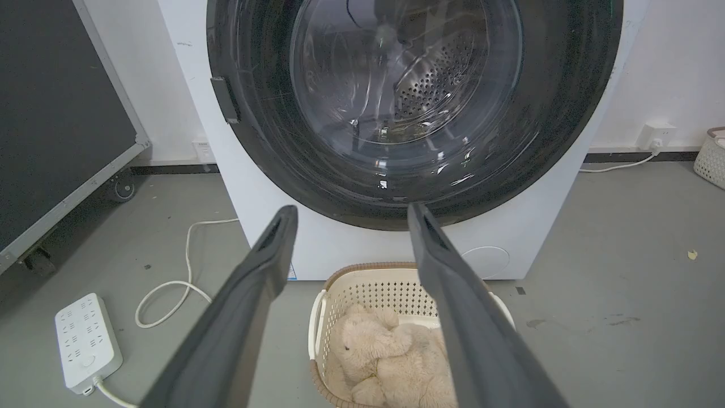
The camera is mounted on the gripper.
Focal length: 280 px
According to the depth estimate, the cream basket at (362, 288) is 55 cm from the camera.
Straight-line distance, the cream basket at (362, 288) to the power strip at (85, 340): 62 cm.
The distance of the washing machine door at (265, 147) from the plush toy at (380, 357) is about 37 cm.
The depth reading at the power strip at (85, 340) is 57 cm.
